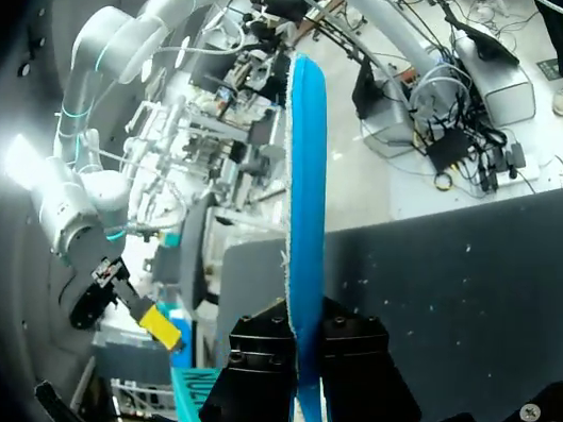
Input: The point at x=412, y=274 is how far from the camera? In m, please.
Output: 0.188 meters
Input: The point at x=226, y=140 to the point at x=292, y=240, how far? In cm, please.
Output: 373.6 centimeters
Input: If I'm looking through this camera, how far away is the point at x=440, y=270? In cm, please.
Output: 16.4 centimeters
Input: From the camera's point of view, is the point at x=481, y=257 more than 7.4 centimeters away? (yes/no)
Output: yes
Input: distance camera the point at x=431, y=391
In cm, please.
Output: 12.2 centimeters
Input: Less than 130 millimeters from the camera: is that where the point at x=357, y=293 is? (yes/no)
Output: no
